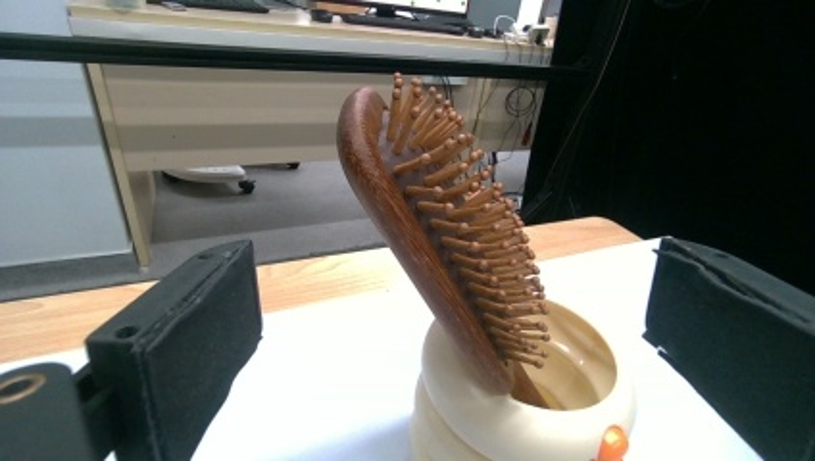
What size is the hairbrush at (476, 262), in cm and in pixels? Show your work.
Physical size ≈ 11.5 cm
Endpoints: (366, 89), (541, 365)
Size in pixels = √((541 - 366)² + (365 - 89)²) = 327 px
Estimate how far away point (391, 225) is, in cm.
12.1
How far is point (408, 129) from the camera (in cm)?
13.0
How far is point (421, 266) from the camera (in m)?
0.127
